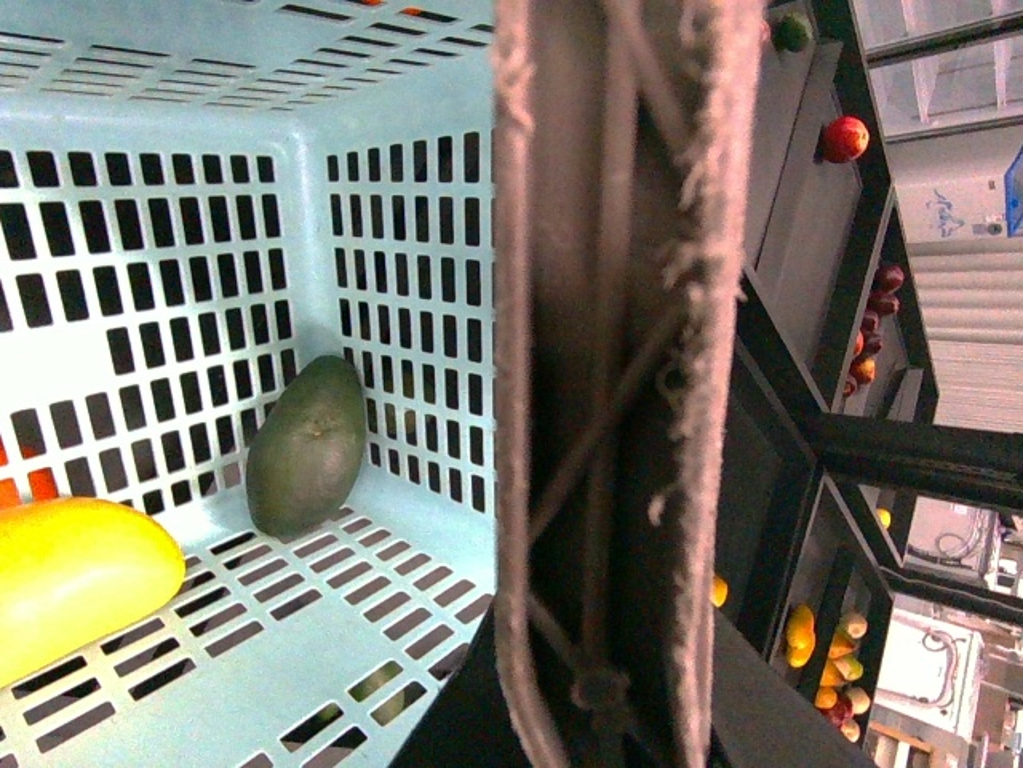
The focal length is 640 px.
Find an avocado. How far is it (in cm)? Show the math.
Position in the image: (307, 447)
Endpoints: (260, 530), (357, 378)
Apparent size = √((357 - 260)² + (530 - 378)²) = 180 px
True size ≈ 9.4 cm
Depth = focal length × true size / apparent size = 640 × 9.4 / 180 = 33.4 cm
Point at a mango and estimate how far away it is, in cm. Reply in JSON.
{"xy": [71, 581], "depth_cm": 23.9}
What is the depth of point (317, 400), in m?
0.334
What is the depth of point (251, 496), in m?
0.325
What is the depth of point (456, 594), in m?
0.301
